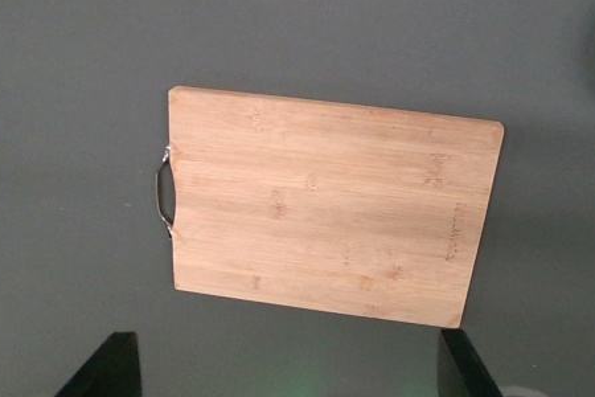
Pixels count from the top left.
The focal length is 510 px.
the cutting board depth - 21 in.
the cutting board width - 13 in.
